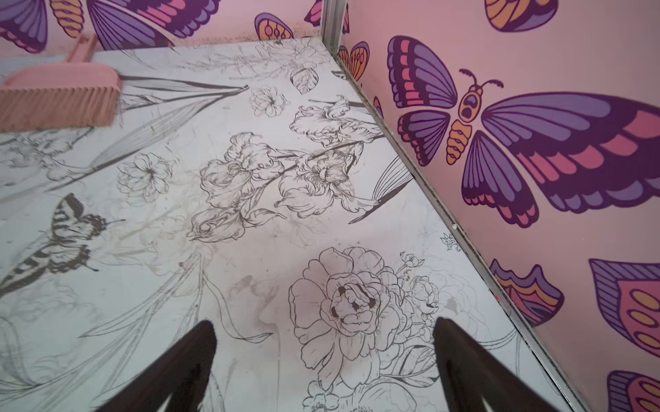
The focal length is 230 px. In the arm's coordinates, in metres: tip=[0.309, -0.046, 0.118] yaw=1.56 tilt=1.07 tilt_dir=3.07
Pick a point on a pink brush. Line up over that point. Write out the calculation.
Pink brush: pixel (61, 100)
Spot straight below the gripper: (308, 353)
Error right in the picture ≈ -0.309 m
Error up in the picture ≈ 0.236 m
Picture right, in the arm's axes = (cos(yaw), sin(yaw)) = (cos(1.56), sin(1.56)) = (0.011, 1.000)
Picture up, in the arm's axes = (-sin(yaw), cos(yaw)) = (-1.000, 0.011)
Move = error right × picture right + error up × picture up = -0.309 × (0.011, 1.000) + 0.236 × (-1.000, 0.011) = (-0.239, -0.306) m
Target = tip + move = (0.309, -0.046) + (-0.239, -0.306) = (0.070, -0.352) m
Distance to move = √((-0.239)² + (-0.306)²) = 0.388 m
Lined up before moving (within 0.02 m)? 0.388 ≥ 0.02, so no
